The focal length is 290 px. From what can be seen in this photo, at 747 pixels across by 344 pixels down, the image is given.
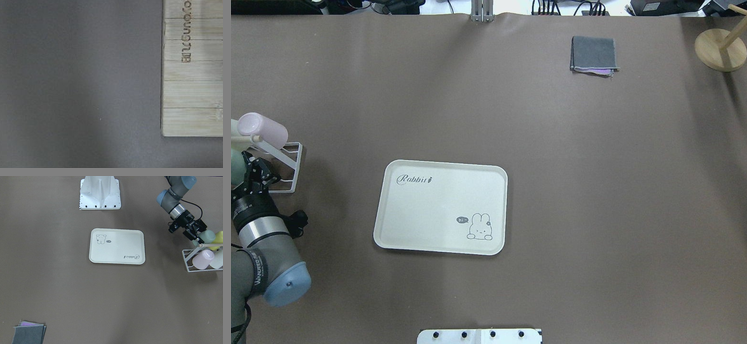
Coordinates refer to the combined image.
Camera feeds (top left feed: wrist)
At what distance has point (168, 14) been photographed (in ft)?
1.022

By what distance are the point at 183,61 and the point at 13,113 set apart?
0.676 feet

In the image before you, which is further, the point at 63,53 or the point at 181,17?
the point at 63,53

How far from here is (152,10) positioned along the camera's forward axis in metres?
0.323

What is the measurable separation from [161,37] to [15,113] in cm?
19.1

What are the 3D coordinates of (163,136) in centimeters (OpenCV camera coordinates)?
(6.1, 6.2, 34.6)

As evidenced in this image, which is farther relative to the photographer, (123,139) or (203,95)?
(123,139)

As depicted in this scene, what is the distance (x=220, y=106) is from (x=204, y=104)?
0.061 feet

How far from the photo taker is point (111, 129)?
0.348m

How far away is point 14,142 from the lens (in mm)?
357

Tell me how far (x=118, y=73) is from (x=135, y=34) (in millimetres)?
48

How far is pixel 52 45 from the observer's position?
33.5 centimetres

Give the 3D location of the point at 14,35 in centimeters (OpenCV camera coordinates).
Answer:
(-10.9, -5.5, 33.6)

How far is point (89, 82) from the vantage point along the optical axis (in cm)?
34.0

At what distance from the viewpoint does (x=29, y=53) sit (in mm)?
338

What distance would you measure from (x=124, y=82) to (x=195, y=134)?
9.9 cm

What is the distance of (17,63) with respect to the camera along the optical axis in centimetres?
34.1

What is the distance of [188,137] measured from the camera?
13.57 inches

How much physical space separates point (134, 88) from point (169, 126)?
5.9 cm

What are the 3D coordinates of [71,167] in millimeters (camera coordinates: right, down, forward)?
(-48, 101, 358)

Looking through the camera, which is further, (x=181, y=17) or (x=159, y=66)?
(x=159, y=66)
